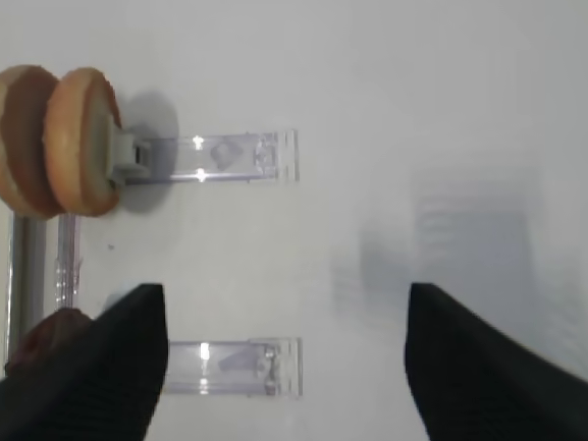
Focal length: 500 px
Is it the case that the point at (554, 133) is closer to the camera than the point at (126, 390)? (yes/no)

no

Which of these is closer to the viewer: the point at (553, 50) or the point at (90, 387)?

the point at (90, 387)

what depth is the point at (278, 384) at
Spell it out.

three hundred fifty-one millimetres

